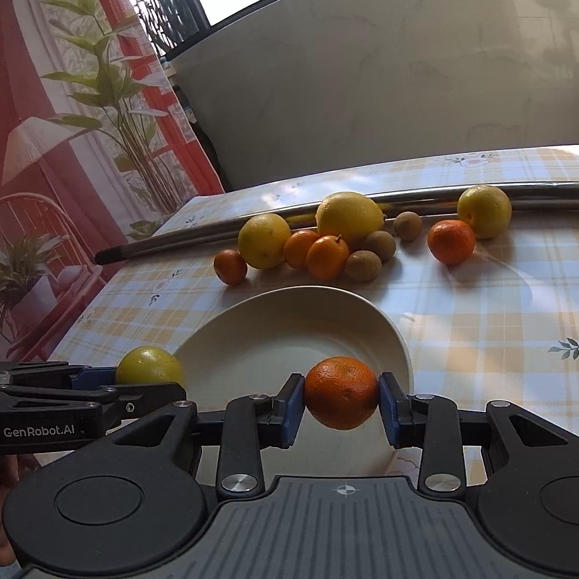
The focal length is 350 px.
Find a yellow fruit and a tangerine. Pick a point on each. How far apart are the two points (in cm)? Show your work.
Yellow fruit: at (263, 236), depth ≈ 32.5 cm
Tangerine: at (340, 387), depth ≈ 12.8 cm
Gap across the image ≈ 12.0 cm
Depth gap = 32.5 − 12.8 = 19.7 cm
Straight-line distance = √(gap across the image² + depth gap²) = √(12.0² + 19.7²) = 23.1 cm
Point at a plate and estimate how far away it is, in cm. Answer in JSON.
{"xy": [250, 348], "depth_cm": 27.0}
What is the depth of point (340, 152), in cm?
149.4
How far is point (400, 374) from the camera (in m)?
0.19
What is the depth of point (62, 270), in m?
0.69
